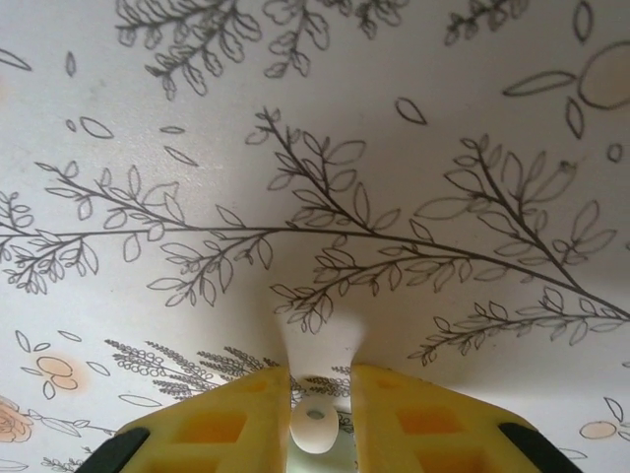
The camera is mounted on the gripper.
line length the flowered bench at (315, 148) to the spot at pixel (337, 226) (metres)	0.015
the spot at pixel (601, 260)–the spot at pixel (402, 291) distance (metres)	0.036
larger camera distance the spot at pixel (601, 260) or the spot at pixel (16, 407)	spot at pixel (16, 407)
